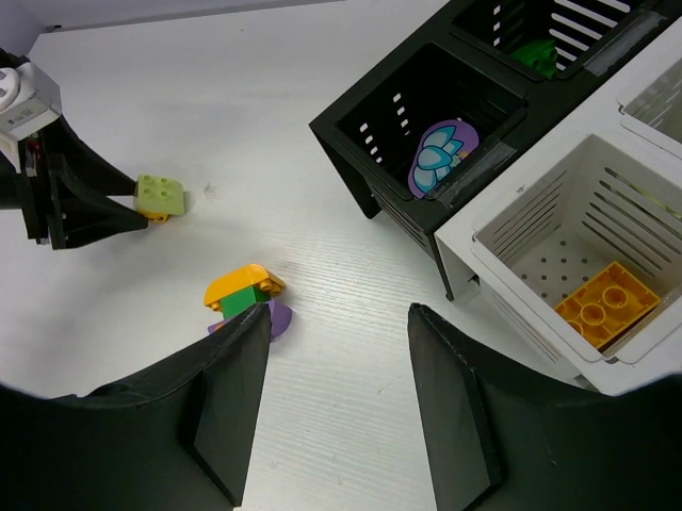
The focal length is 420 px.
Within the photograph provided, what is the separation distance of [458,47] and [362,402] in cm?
24.5

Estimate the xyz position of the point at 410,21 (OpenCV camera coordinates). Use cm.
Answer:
(7.7, -24.3, 43.6)

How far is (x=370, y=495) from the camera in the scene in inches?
11.28

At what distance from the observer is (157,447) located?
0.06 m

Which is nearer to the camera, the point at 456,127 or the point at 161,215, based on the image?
the point at 456,127

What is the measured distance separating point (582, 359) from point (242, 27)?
53.6cm

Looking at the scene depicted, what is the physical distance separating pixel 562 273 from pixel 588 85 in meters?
0.12

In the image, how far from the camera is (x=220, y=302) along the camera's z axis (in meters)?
0.35

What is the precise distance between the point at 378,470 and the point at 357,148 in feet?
0.71

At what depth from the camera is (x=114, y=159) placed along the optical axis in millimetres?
515

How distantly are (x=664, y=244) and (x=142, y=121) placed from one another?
0.54 meters

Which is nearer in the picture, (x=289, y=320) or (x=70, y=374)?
(x=289, y=320)

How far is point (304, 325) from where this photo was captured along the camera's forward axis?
35.0 centimetres

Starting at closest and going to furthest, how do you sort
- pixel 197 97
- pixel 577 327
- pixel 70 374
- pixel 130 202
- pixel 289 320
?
pixel 577 327 < pixel 289 320 < pixel 70 374 < pixel 130 202 < pixel 197 97

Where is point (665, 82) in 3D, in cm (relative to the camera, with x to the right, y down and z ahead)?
(16.0, -8.4, 20.2)

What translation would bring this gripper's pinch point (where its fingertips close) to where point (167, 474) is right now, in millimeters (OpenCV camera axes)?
(-27, 14, -83)

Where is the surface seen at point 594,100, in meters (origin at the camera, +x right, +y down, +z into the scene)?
(0.124, -0.074, 0.200)

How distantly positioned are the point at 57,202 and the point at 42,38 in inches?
21.59

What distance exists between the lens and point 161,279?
0.42 m

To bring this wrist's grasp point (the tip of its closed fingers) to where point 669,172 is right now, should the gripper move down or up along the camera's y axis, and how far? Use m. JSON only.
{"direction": "up", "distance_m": 0.055}

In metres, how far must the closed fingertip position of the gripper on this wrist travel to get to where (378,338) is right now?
0.18

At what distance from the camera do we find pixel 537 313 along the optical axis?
174mm

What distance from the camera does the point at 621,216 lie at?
0.721 ft

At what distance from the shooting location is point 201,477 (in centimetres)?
8.1

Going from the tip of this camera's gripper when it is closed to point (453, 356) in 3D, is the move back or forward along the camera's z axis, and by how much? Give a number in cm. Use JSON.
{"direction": "back", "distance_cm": 5.6}

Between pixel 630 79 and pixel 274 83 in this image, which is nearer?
pixel 630 79

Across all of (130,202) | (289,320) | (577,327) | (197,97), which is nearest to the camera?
(577,327)
